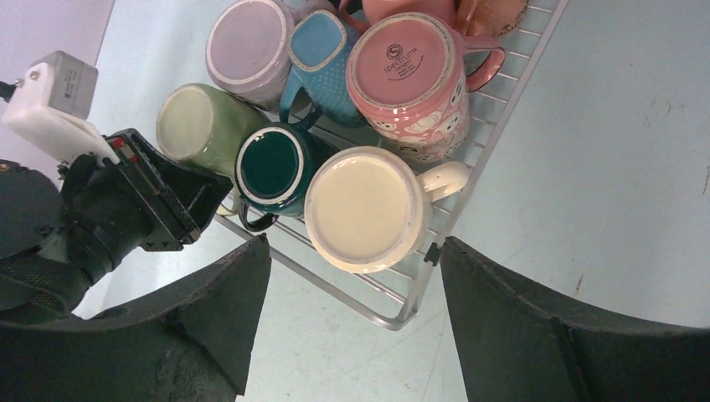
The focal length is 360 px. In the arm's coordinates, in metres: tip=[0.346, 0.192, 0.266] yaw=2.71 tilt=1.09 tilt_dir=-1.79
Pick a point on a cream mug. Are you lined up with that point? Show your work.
Cream mug: pixel (368, 198)
Going straight down, the gripper lands at: (442, 251)
Gap right in the image ≈ -0.037 m
Gap up in the image ≈ 0.039 m
Image right, in the arm's axes = (cos(yaw), sin(yaw)) = (cos(2.71), sin(2.71)) = (-0.908, 0.418)
Image up, in the arm's axes = (-sin(yaw), cos(yaw)) = (-0.418, -0.908)
Move = gap right * image right + gap up * image up = -0.037 * (-0.908, 0.418) + 0.039 * (-0.418, -0.908) = (0.017, -0.051) m
New position = tip + move = (0.346, 0.192) + (0.017, -0.051) = (0.363, 0.141) m
Length of the move = sqrt(0.017^2 + (-0.051)^2) = 0.054 m
Lined up (within 0.02 m)? 0.054 >= 0.02, so no
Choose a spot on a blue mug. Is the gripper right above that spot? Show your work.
Blue mug: pixel (321, 42)
Going straight down, the gripper lands at: (442, 251)
Gap right in the image ≈ -0.070 m
Gap up in the image ≈ 0.168 m
Image right, in the arm's axes = (cos(yaw), sin(yaw)) = (cos(2.71), sin(2.71)) = (-0.908, 0.418)
Image up, in the arm's axes = (-sin(yaw), cos(yaw)) = (-0.418, -0.908)
Move = gap right * image right + gap up * image up = -0.070 * (-0.908, 0.418) + 0.168 * (-0.418, -0.908) = (-0.007, -0.182) m
New position = tip + move = (0.346, 0.192) + (-0.007, -0.182) = (0.339, 0.010) m
Length of the move = sqrt((-0.007)^2 + (-0.182)^2) = 0.182 m
Lined up (within 0.02 m)? 0.182 >= 0.02, so no
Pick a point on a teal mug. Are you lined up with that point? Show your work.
Teal mug: pixel (282, 157)
Going straight down, the gripper lands at: (442, 251)
Gap right in the image ≈ -0.116 m
Gap up in the image ≈ 0.081 m
Image right, in the arm's axes = (cos(yaw), sin(yaw)) = (cos(2.71), sin(2.71)) = (-0.908, 0.418)
Image up, in the arm's axes = (-sin(yaw), cos(yaw)) = (-0.418, -0.908)
Move = gap right * image right + gap up * image up = -0.116 * (-0.908, 0.418) + 0.081 * (-0.418, -0.908) = (0.071, -0.122) m
New position = tip + move = (0.346, 0.192) + (0.071, -0.122) = (0.417, 0.070) m
Length of the move = sqrt(0.071^2 + (-0.122)^2) = 0.141 m
Lined up (within 0.02 m)? 0.141 >= 0.02, so no
